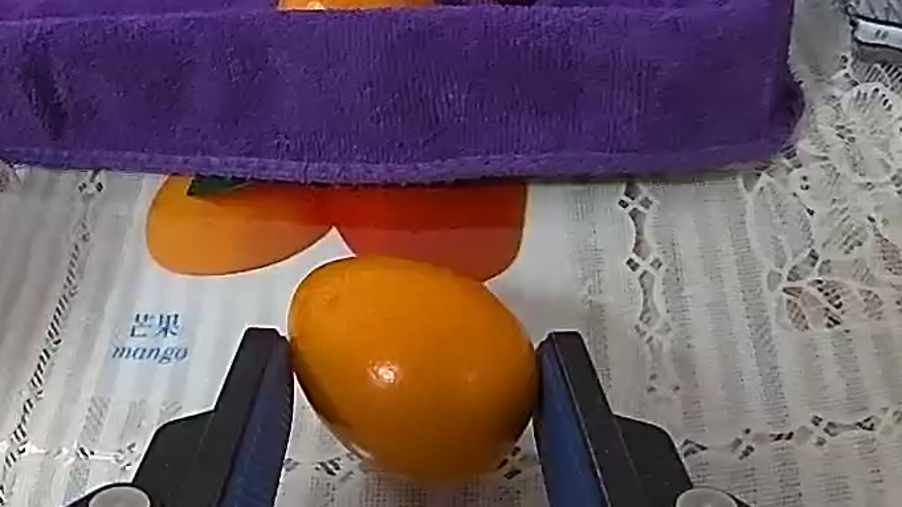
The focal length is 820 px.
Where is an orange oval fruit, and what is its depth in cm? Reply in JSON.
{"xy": [413, 366], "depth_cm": 10.9}
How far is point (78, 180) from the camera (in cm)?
18.8
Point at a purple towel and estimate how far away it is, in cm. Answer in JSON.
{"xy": [98, 31], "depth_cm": 16.9}
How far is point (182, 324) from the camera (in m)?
0.158
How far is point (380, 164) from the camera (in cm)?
16.8
